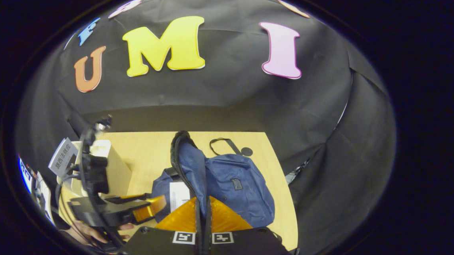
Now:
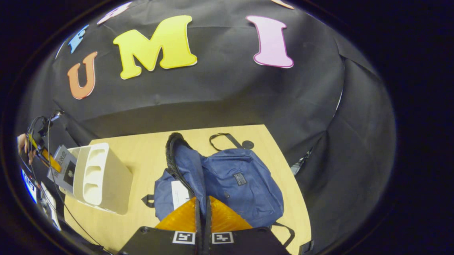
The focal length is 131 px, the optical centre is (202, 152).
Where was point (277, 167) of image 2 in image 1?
[272, 176]
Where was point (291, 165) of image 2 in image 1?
[287, 173]
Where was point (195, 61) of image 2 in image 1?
[203, 65]
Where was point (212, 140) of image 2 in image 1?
[212, 145]
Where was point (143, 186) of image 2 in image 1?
[141, 184]
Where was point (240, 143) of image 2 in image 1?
[239, 149]
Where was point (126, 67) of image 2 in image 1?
[133, 64]
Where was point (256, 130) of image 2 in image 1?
[256, 137]
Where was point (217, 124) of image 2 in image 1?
[218, 129]
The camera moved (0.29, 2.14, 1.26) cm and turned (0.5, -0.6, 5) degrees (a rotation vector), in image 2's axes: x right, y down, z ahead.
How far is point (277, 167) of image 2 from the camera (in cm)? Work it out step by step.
Match in image 1: (272, 176)
Lens distortion: too large to triangulate
Estimated depth ≈ 47.3 cm
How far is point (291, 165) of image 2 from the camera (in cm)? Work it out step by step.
Match in image 1: (287, 173)
Lens distortion: too large to triangulate
Estimated depth ≈ 90.8 cm
